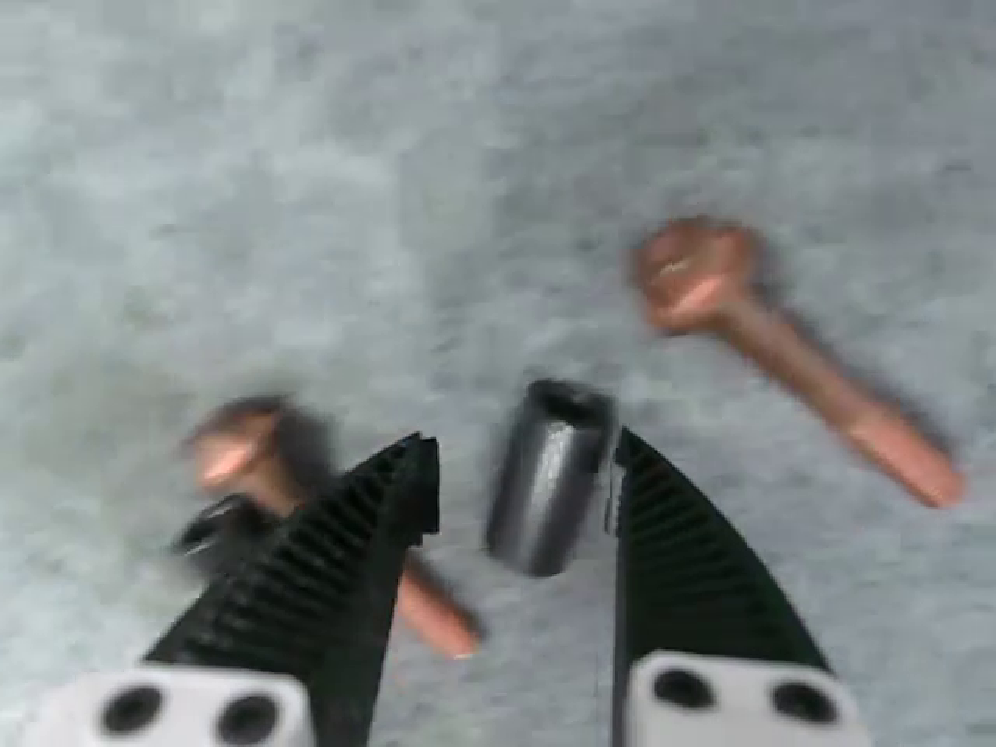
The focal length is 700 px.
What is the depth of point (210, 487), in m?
0.13
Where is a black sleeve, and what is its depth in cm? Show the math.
Position in the image: (548, 475)
Edges: (516, 570), (584, 386)
Size in the image = sqrt((584 - 516)^2 + (570 - 386)^2) = 196 px
Actual size: about 3.6 cm
Depth = focal length * actual size / size in the image = 700 * 3.6 / 196 = 12.9 cm
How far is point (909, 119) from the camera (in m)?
0.10
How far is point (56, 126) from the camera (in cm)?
10.8
